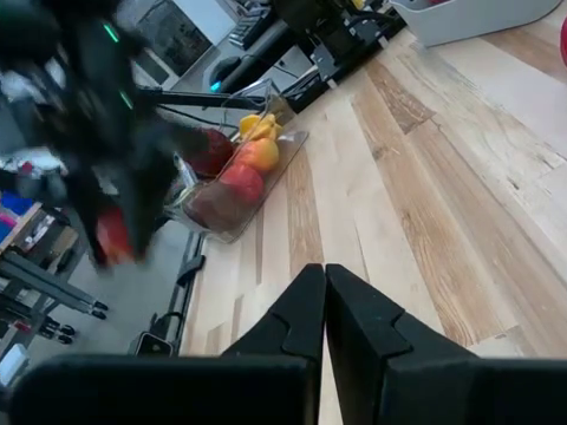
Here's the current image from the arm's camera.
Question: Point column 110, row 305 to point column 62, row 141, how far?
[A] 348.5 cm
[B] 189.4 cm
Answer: A

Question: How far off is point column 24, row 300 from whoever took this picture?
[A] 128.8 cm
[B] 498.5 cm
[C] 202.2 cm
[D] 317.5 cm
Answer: D

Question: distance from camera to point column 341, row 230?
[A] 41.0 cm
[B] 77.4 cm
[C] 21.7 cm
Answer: A

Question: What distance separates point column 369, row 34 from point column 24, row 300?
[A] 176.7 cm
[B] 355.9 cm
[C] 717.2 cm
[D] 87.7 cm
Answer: B

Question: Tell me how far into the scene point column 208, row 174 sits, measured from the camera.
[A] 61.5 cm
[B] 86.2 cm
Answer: A

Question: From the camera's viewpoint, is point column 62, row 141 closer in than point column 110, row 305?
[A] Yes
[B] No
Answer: A

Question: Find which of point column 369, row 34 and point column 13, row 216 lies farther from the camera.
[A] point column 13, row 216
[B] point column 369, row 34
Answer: A

